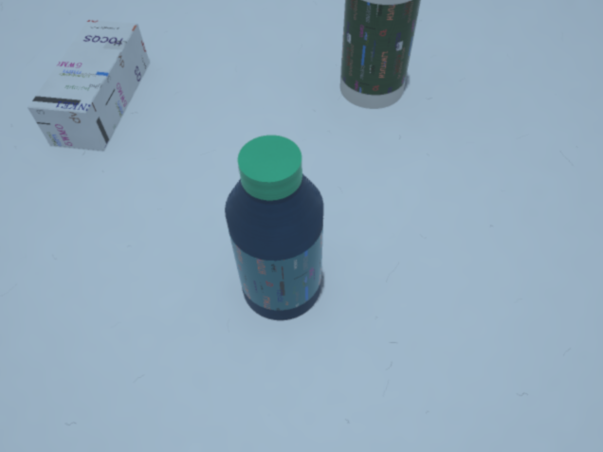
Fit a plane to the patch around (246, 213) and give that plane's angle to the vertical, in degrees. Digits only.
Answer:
29
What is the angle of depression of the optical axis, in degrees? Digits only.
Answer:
54
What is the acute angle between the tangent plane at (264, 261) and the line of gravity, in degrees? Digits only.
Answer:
1
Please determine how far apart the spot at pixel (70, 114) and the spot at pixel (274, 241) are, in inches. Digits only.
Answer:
8.9
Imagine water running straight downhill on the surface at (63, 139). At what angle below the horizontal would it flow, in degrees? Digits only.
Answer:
90
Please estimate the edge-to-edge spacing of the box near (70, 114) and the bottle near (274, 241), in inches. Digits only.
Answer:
6.5
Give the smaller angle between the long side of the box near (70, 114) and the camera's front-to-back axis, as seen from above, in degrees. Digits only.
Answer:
9
